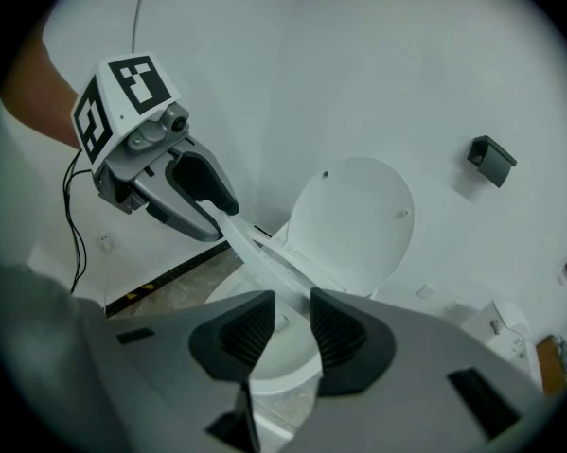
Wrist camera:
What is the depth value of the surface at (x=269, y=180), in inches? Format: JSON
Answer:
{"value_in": 36.8}
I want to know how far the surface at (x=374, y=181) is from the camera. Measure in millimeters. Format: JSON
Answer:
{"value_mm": 322}
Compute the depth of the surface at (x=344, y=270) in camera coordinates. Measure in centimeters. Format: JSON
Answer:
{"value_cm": 41.6}
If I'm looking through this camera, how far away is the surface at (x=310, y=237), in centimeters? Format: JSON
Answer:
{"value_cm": 48.0}
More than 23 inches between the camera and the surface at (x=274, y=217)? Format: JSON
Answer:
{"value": true}
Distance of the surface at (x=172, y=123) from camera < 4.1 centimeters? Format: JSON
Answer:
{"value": false}
